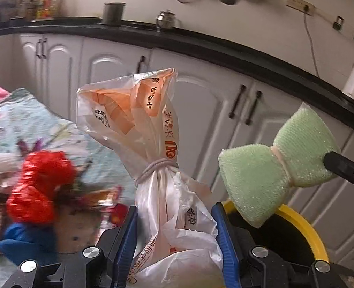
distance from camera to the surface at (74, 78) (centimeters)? 99.4
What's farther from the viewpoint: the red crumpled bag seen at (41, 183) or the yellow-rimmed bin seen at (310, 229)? yellow-rimmed bin
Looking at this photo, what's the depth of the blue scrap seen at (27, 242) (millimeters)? 160
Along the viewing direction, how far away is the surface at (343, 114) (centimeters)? 54.1
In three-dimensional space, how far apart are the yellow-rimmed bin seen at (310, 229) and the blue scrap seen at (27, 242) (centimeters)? 49.9
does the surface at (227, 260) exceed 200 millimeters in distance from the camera no
